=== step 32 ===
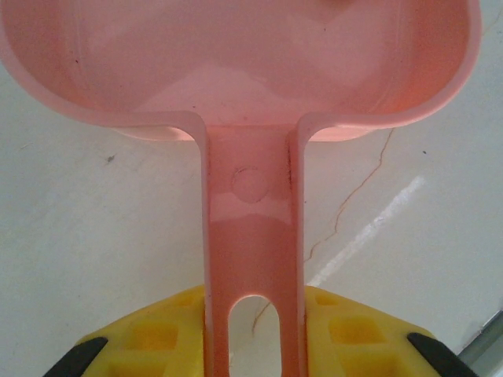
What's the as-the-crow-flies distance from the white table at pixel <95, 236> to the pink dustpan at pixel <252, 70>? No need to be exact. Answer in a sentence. The white table at pixel <95, 236> and the pink dustpan at pixel <252, 70> sit about 8 centimetres from each other.
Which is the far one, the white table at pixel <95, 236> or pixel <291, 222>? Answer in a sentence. In terms of distance to the camera, between the white table at pixel <95, 236> and pixel <291, 222> the larger belongs to the white table at pixel <95, 236>.
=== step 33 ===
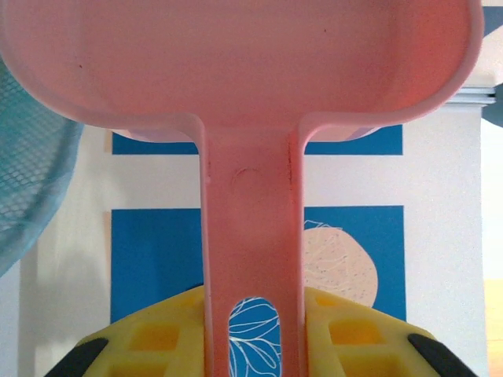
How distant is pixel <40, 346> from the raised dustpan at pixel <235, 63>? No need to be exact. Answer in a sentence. The distance from the raised dustpan at pixel <235, 63> to pixel <40, 346> is 72 centimetres.
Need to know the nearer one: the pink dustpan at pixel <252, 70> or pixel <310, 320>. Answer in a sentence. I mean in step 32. The pink dustpan at pixel <252, 70> and pixel <310, 320> differ in depth, and the closer of them is pixel <310, 320>.
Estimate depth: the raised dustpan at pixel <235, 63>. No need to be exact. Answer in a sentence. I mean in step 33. The raised dustpan at pixel <235, 63> has a depth from the camera of 12 centimetres.
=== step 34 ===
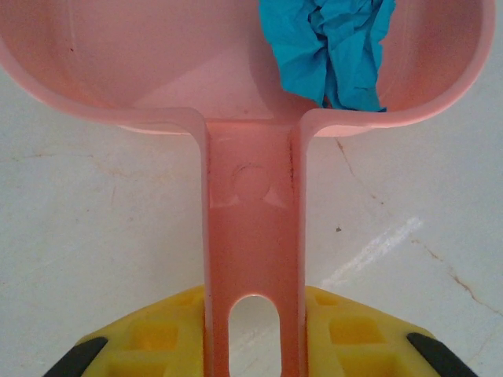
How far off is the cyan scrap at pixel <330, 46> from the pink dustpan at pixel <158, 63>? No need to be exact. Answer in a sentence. The 3D distance between the pink dustpan at pixel <158, 63> and the cyan scrap at pixel <330, 46> comes to 6 centimetres.
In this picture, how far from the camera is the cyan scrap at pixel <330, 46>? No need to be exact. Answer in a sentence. The cyan scrap at pixel <330, 46> is at a depth of 9 centimetres.
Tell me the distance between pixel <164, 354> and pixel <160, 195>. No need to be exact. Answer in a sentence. From pixel <164, 354> to pixel <160, 195> it is 6 centimetres.
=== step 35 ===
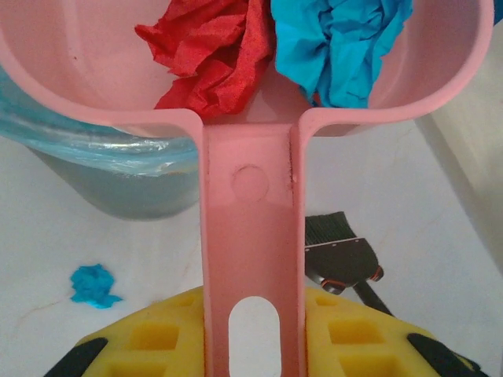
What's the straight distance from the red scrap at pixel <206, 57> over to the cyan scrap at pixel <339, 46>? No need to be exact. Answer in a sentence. The direct distance between the red scrap at pixel <206, 57> and the cyan scrap at pixel <339, 46> works out to 4 centimetres.
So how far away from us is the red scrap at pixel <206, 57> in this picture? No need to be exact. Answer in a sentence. The camera sees the red scrap at pixel <206, 57> at a depth of 10 centimetres.
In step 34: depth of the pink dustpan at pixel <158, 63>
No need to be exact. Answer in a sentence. The z-distance from the camera to the pink dustpan at pixel <158, 63> is 11 centimetres.
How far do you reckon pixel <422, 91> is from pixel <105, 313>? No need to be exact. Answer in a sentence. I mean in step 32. The direct distance between pixel <422, 91> and pixel <105, 313> works out to 13 centimetres.
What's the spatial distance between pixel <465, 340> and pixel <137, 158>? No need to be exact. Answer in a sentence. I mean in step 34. Going straight from pixel <465, 340> to pixel <137, 158> covers 15 centimetres.
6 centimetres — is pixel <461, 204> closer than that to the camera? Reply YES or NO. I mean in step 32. NO
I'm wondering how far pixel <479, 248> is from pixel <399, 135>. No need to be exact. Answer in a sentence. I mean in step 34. The distance of pixel <399, 135> from pixel <479, 248> is about 6 centimetres.
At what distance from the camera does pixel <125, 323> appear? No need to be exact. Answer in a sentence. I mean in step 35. The range from the camera to pixel <125, 323> is 7 centimetres.
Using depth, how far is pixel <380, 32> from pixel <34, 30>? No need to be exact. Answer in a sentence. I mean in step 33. distance from pixel <380, 32> to pixel <34, 30> is roughly 12 centimetres
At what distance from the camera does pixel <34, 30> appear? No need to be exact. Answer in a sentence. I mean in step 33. Looking through the camera, pixel <34, 30> is about 9 centimetres away.
